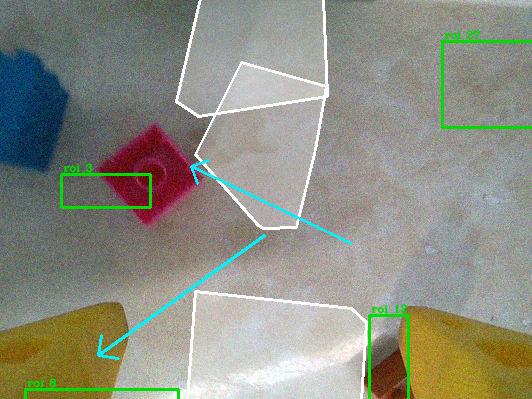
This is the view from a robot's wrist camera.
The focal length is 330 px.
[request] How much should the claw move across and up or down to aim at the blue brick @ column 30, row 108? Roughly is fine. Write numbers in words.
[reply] left nine centimetres, then up five centimetres
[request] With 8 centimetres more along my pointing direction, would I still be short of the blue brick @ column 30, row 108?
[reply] no
